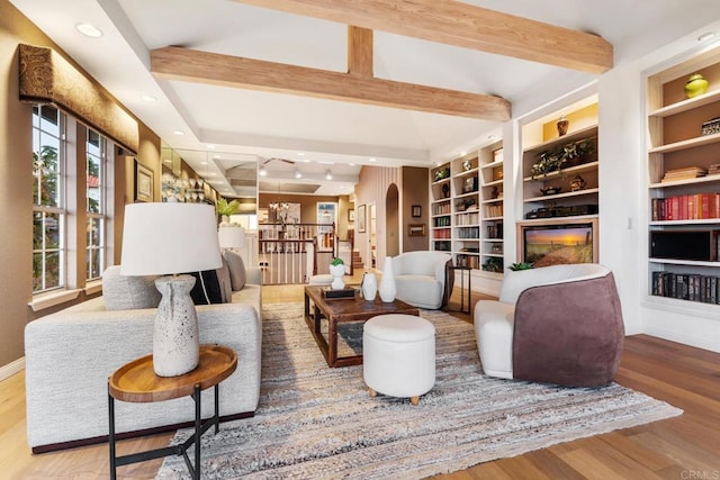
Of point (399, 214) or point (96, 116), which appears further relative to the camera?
point (399, 214)

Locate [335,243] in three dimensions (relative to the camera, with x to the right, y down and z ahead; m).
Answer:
(-0.52, 0.07, 7.13)

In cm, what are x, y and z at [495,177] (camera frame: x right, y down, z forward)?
(245, -114, 595)

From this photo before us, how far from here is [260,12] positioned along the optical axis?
137 inches

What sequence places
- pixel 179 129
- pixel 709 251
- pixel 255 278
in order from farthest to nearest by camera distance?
1. pixel 179 129
2. pixel 255 278
3. pixel 709 251

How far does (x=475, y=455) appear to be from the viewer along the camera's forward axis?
150 centimetres

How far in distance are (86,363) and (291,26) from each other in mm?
3810

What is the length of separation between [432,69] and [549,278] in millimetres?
3275

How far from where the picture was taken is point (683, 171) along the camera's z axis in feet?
10.0

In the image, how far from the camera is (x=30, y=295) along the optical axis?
8.55 ft

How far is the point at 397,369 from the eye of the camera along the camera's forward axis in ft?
6.34

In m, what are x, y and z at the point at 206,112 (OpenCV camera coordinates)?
(-2.36, -1.95, 5.05)

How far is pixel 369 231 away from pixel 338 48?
633cm

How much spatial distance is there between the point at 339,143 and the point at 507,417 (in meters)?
5.52

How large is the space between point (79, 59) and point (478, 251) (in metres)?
6.18

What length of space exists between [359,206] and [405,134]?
457 cm

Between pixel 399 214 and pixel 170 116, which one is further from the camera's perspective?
pixel 399 214

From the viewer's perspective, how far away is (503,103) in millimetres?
4738

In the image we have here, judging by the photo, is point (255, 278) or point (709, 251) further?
point (255, 278)

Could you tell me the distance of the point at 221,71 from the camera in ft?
11.5

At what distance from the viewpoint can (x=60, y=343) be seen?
1.48 metres

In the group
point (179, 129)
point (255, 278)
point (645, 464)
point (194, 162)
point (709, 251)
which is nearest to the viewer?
point (645, 464)

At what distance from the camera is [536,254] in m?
4.52
